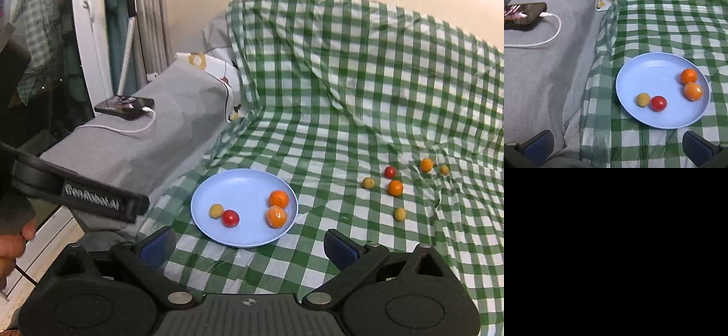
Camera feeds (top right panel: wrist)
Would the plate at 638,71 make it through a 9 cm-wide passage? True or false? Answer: False.
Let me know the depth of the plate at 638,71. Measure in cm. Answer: The plate at 638,71 sits about 43.9 cm away.
